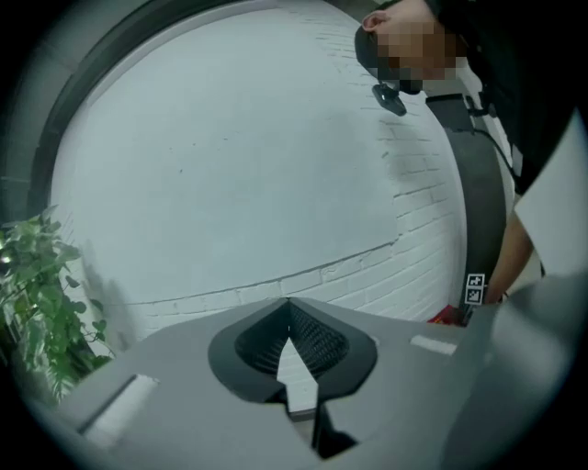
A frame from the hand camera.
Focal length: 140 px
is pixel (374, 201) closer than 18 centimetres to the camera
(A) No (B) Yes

A

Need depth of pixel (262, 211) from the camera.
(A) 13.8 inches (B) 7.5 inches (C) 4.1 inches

A

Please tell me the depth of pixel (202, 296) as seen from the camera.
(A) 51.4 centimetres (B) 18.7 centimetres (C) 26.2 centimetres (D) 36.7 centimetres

D

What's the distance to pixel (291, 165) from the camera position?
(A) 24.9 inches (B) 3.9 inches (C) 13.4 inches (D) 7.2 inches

C

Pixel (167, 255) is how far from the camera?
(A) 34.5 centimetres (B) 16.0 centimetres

A

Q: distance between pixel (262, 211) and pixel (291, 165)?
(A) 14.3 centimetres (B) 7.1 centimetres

A

